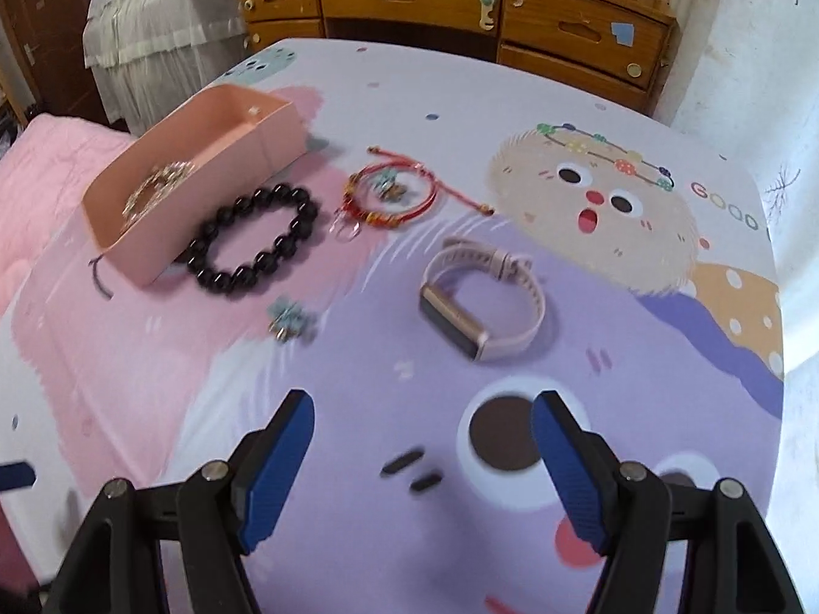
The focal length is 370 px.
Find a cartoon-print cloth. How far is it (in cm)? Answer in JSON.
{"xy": [604, 218], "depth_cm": 23.7}
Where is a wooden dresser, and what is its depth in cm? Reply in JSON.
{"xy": [483, 17], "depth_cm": 62.9}
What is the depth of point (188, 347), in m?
0.19
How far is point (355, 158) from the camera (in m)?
0.27
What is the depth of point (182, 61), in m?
0.97
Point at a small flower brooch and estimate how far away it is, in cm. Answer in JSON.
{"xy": [291, 322], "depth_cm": 19.7}
